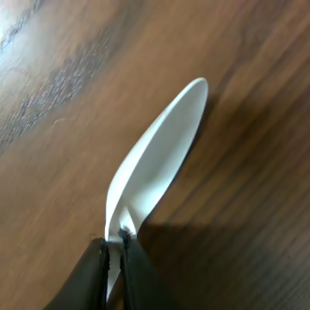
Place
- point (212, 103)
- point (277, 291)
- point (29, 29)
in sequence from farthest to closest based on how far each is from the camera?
point (277, 291) → point (212, 103) → point (29, 29)

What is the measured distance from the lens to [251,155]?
0.385ft

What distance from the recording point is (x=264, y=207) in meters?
0.124

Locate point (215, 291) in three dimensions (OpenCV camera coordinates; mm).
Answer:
(26, 60, 128)

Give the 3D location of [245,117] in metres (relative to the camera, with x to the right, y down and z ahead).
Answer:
(0.034, -0.014, 0.113)

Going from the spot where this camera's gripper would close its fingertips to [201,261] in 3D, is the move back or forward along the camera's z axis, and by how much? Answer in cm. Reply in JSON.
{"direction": "forward", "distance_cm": 2.9}

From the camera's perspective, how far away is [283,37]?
0.110 meters

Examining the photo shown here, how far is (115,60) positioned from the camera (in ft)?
0.317

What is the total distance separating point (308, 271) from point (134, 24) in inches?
5.11

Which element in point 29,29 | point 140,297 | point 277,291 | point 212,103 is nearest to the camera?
point 140,297

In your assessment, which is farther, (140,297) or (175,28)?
(175,28)

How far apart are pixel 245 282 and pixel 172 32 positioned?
110mm

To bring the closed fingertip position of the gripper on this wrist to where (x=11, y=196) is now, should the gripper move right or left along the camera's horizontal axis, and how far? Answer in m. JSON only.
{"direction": "left", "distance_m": 0.038}

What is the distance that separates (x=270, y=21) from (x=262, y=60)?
0.014m

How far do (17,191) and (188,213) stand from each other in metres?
0.067

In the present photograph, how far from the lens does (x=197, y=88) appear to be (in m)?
0.102

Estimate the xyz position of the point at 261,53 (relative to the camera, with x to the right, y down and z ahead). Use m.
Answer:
(0.038, -0.037, 0.109)

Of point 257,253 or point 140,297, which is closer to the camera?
point 140,297

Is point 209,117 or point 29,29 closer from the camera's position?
point 29,29

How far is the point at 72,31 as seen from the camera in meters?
0.091

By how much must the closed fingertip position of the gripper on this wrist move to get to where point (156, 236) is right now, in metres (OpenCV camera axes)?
(0.016, -0.001, 0.022)

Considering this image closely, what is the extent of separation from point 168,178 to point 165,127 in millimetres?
20

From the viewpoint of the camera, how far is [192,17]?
10.0 cm

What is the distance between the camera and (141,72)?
0.328 feet

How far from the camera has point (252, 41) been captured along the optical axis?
0.352 ft

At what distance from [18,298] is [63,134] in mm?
71

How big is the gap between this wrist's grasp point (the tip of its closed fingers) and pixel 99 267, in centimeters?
2.0
